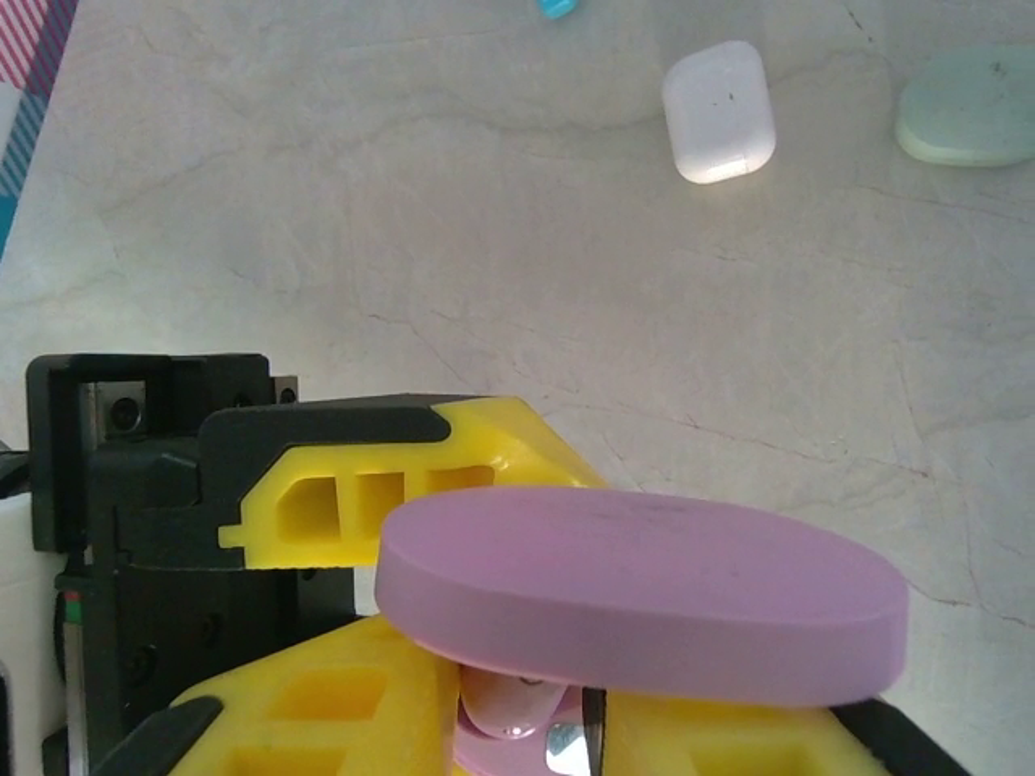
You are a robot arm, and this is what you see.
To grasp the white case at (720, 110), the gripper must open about five centimetres.
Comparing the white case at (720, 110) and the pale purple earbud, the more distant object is the white case.
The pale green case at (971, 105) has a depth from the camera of twenty-four centimetres.
